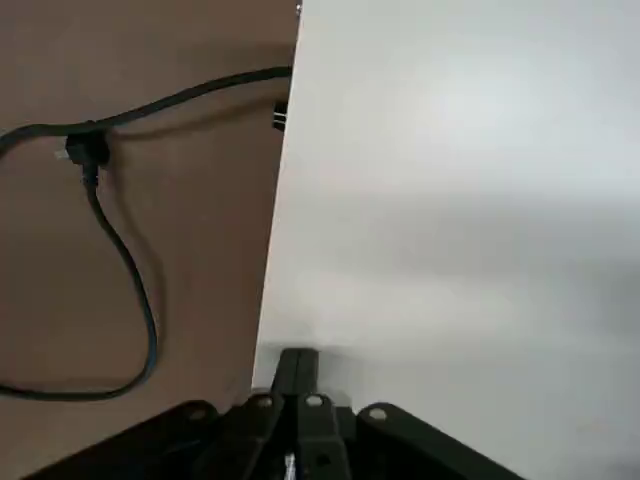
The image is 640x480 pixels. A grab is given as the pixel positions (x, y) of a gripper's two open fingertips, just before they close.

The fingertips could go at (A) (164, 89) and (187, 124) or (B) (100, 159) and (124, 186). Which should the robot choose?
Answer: A

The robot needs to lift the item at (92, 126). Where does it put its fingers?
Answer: [[146, 94], [174, 131]]

